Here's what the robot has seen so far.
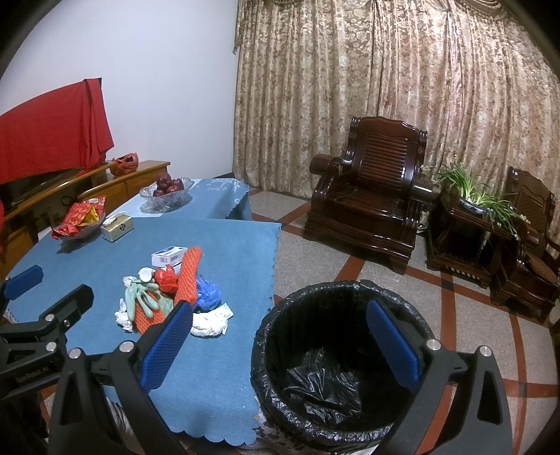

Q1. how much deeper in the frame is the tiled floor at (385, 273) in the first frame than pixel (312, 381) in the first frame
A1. by 32.8 inches

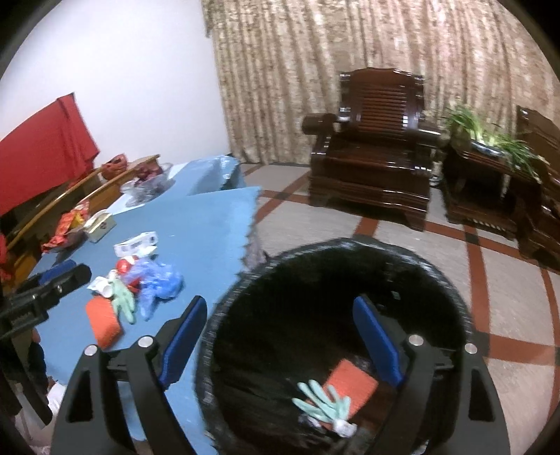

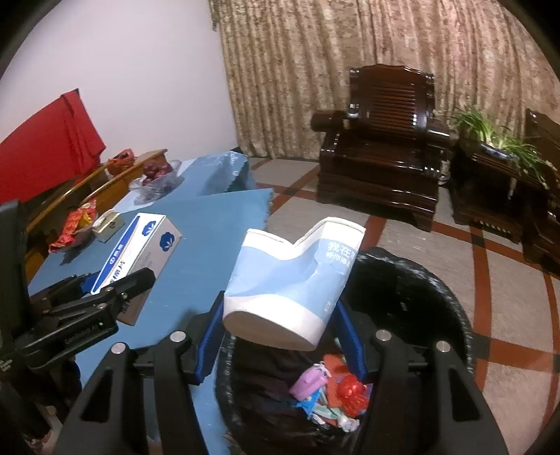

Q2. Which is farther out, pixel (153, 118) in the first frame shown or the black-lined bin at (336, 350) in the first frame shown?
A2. It's pixel (153, 118) in the first frame shown.

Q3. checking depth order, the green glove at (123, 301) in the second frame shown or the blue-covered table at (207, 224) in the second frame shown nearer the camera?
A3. Should be the green glove.

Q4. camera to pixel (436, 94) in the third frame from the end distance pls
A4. That's 47.0 inches.

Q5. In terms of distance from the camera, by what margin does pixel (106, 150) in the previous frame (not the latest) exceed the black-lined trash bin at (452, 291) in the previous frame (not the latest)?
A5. It's 43.2 inches deeper.

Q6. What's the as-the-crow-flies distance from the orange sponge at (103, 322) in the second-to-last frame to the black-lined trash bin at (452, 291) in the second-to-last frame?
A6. Straight line: 21.3 inches.

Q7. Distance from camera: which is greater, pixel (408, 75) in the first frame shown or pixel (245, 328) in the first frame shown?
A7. Farther: pixel (408, 75) in the first frame shown

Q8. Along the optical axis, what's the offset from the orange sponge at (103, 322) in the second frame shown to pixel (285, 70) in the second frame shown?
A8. About 56.7 inches further away.

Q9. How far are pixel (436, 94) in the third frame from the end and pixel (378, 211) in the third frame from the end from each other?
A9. Roughly 52.5 inches.

